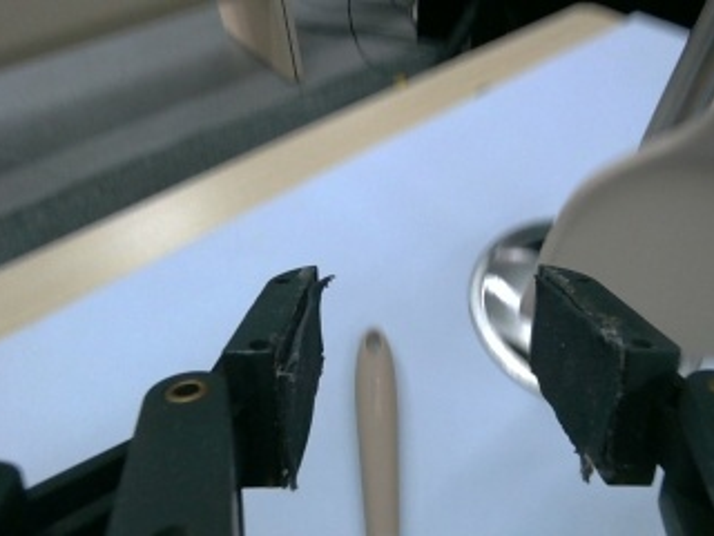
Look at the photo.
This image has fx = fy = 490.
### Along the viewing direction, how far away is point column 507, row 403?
Around 10.7 in

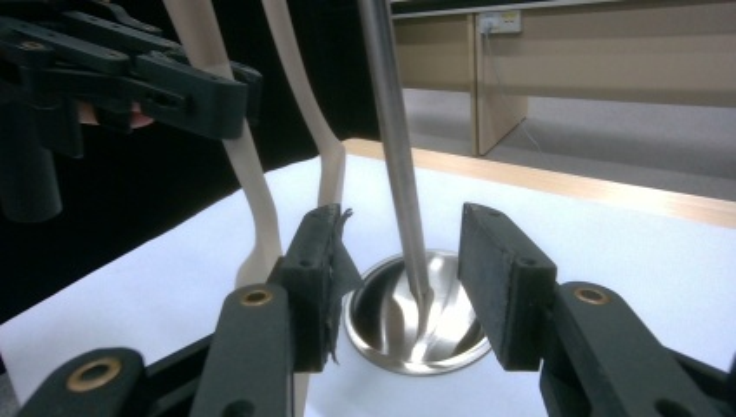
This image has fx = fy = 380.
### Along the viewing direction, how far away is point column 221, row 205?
Around 21.9 in

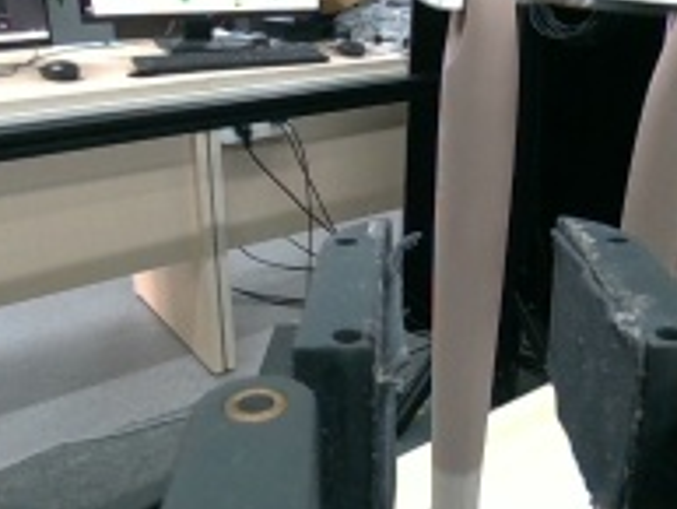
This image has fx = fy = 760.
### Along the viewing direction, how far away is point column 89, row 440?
Around 67.9 in

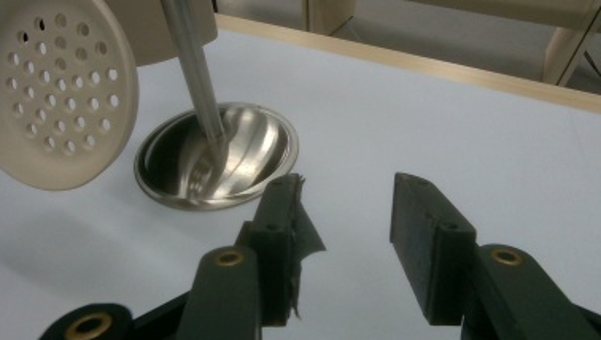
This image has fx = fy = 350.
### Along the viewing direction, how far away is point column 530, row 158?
Around 12.3 in

